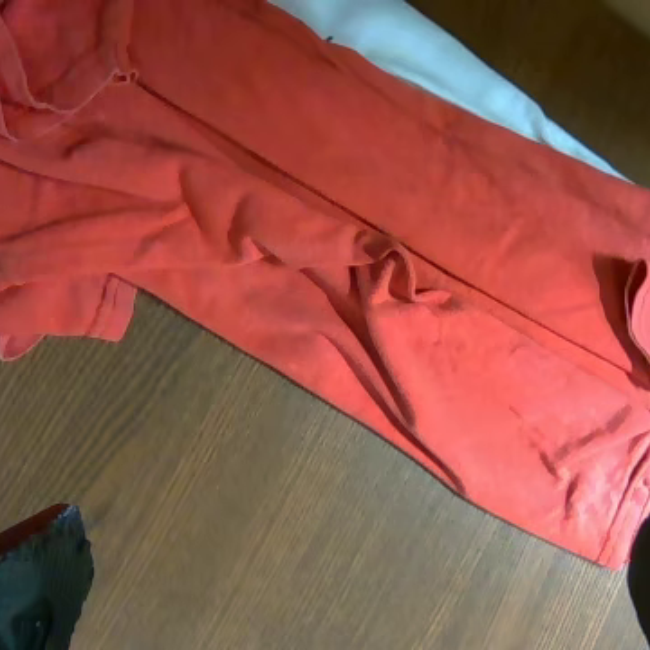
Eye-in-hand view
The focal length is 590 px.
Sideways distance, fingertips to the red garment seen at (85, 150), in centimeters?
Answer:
12.9 centimeters left to line up with the red garment seen at (85, 150).
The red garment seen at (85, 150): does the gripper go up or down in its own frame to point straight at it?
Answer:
To aim directly at the red garment seen at (85, 150), the end effector must shift, in its own frame, up.
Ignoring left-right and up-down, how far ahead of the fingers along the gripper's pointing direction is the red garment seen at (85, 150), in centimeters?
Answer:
Approx. 20.8 centimeters.
